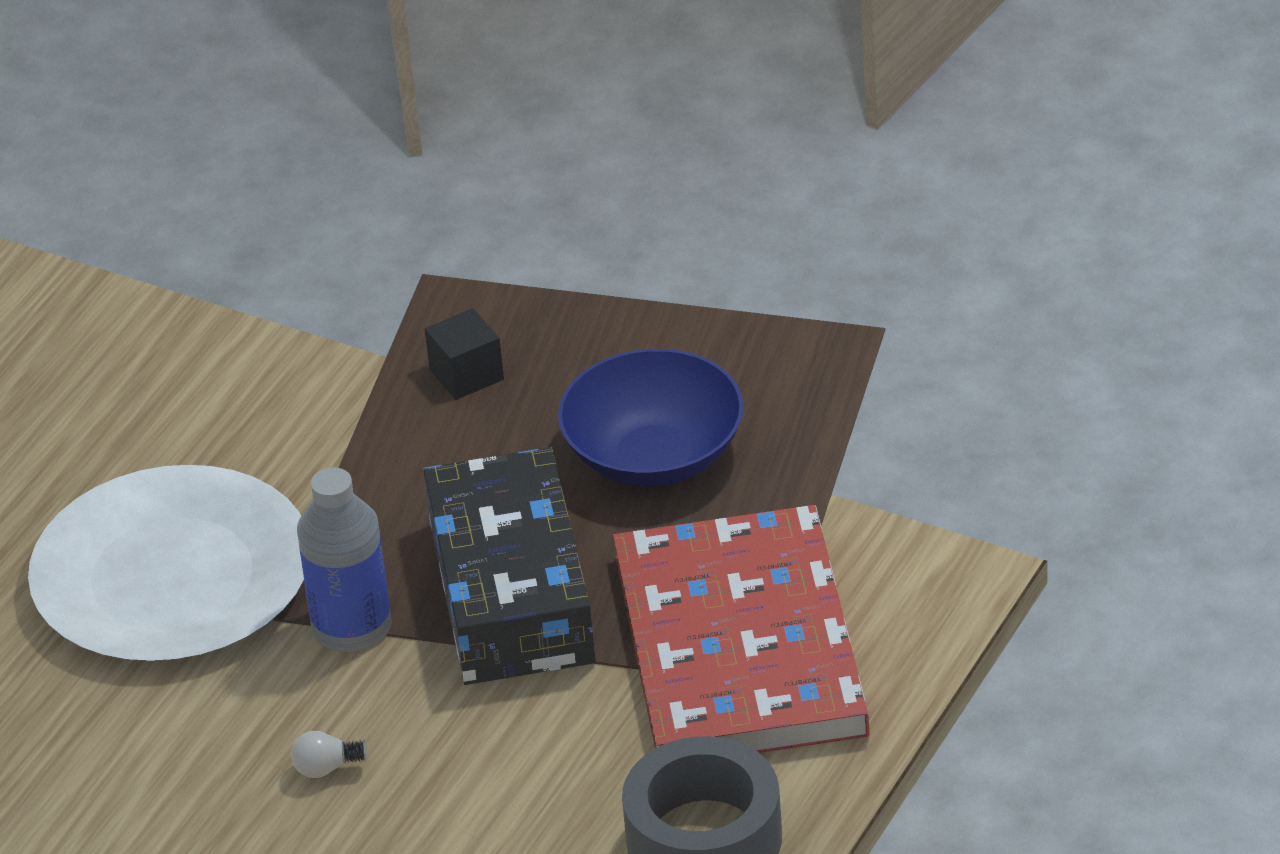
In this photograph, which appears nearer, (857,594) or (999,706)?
(857,594)

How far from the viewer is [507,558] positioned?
3.828 meters

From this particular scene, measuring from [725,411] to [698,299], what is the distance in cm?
111.1

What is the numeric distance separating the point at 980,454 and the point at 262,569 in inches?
45.68

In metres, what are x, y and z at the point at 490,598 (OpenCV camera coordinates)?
(-0.111, 0.127, 3.797)

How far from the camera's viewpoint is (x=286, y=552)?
3.918 metres

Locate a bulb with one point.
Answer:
(324,753)

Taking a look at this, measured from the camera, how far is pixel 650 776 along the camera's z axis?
367.1 centimetres

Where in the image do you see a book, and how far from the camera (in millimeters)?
(741,631), 3806 millimeters

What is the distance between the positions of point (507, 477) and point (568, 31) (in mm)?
1601

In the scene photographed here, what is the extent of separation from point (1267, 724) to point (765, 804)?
3.518ft

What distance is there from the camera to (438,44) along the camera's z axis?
213.62 inches

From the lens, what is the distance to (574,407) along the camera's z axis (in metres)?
3.989

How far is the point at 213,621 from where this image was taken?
3.876 m

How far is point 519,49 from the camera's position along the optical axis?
5.411m

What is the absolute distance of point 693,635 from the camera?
3.806m

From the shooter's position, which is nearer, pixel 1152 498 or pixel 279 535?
pixel 279 535

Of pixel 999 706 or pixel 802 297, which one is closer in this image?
pixel 999 706

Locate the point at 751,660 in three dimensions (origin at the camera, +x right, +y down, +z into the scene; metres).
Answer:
(0.082, 0.172, 3.783)
